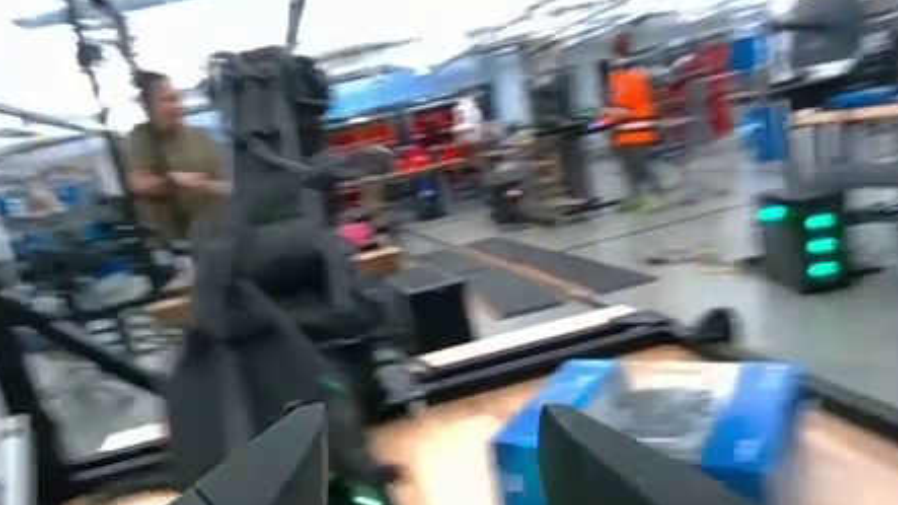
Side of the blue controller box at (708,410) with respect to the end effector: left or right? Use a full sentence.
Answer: Measured against the claw, the blue controller box at (708,410) lies right.
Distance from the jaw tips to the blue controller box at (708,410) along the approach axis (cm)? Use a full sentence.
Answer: Looking down the gripper's axis, the fingertips are behind the blue controller box at (708,410) by 30.6 centimetres.
